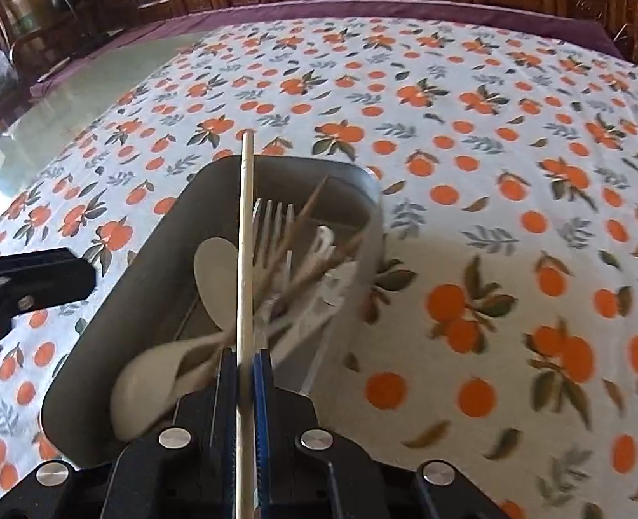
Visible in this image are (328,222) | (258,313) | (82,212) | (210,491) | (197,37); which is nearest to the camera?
(210,491)

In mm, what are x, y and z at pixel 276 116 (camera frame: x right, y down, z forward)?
(-40, -147, 384)

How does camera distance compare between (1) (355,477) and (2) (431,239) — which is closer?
(1) (355,477)

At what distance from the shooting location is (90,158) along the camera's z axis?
0.411 metres

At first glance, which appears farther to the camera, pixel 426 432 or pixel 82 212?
pixel 82 212

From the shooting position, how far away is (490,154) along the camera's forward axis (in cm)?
30.2

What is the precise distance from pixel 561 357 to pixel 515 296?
0.048 m

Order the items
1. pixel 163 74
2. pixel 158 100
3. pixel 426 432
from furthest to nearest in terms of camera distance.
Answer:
pixel 163 74 → pixel 158 100 → pixel 426 432

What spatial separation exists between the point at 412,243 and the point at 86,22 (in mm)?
1921

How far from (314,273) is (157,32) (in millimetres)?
1438

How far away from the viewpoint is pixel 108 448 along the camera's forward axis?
0.183 m

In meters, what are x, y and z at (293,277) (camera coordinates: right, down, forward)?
(-0.015, 0.011, 0.229)

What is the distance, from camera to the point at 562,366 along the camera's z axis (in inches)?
7.27

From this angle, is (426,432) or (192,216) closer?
(426,432)

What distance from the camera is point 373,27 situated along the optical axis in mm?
531

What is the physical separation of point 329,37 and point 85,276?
52.5cm

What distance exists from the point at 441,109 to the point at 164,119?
0.319 metres

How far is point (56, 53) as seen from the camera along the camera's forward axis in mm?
1287

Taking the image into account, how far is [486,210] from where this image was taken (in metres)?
0.264

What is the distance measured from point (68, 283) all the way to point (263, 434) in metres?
0.107

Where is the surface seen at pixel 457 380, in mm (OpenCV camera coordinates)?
(75, 62, 193)

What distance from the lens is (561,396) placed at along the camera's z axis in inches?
6.86

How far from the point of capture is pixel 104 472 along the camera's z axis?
0.066 metres
